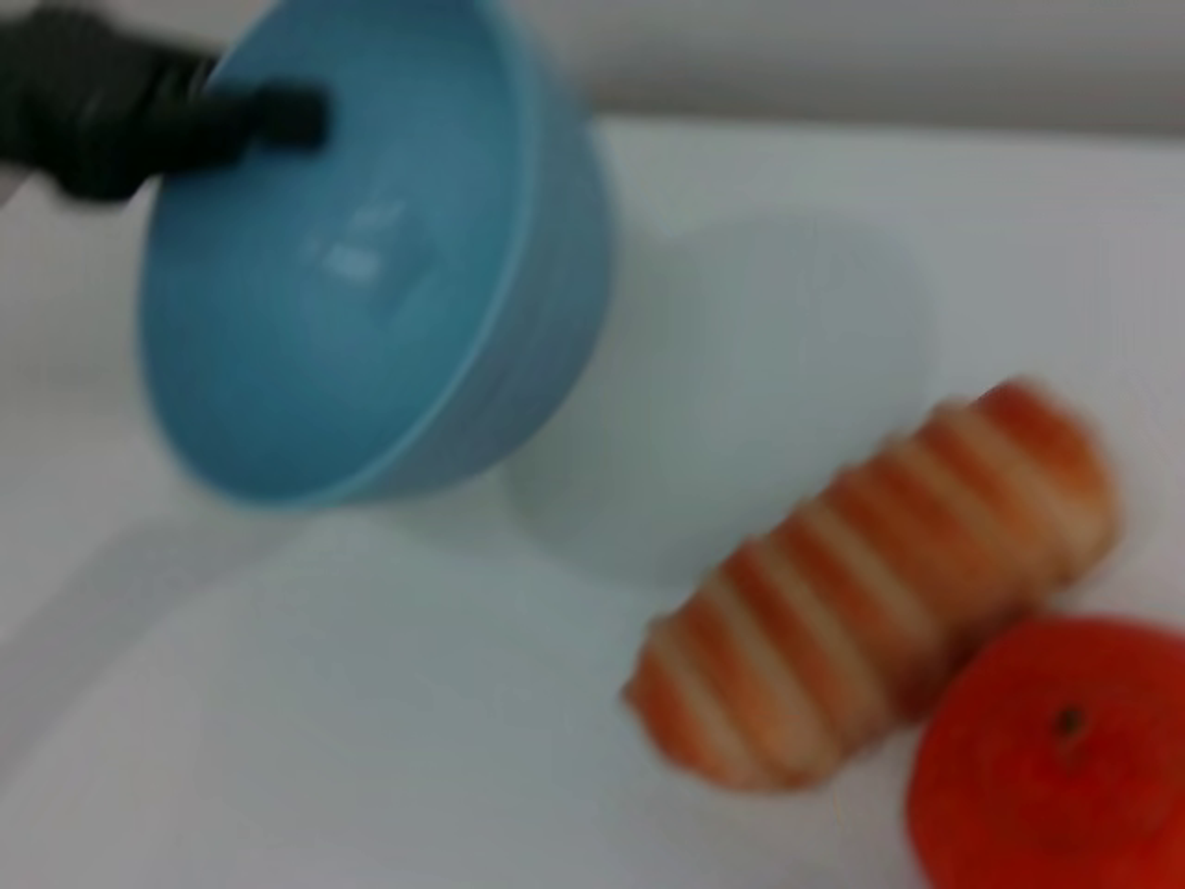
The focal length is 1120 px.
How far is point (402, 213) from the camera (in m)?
0.39
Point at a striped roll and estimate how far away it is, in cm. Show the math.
Position in the image: (730, 684)
Opposite edges: (663, 753), (1093, 437)
Span in the image = sqrt((1093 - 663)^2 + (753 - 437)^2) = 534 px
Physical span: about 14.3 cm
Distance = focal length * physical span / span in the image = 1120 * 14.3 / 534 = 30.0 cm
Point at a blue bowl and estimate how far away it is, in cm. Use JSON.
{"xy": [373, 310], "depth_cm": 39.6}
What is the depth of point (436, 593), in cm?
40.5
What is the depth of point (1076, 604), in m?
0.31
